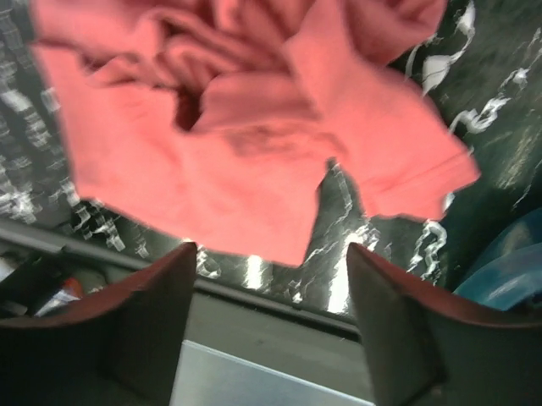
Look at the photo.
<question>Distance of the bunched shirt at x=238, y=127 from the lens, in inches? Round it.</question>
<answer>8 inches from the camera.</answer>
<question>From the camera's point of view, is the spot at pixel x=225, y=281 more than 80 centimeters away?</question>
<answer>no</answer>
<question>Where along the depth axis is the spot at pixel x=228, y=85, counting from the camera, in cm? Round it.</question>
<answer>Approximately 20 centimeters.</answer>
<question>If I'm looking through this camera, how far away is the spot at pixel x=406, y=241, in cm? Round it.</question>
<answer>I'd say 28 centimeters.</answer>
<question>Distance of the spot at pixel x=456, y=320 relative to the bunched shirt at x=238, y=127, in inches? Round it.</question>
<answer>roughly 6 inches</answer>
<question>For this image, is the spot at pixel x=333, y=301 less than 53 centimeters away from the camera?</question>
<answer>yes</answer>
